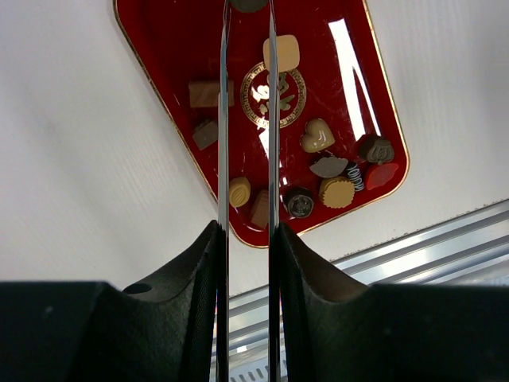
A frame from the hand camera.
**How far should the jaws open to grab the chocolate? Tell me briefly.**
Around 2.6 cm across.

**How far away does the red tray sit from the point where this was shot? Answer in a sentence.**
Its depth is about 23.6 cm.

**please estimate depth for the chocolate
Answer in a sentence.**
It's roughly 26.3 cm from the lens.

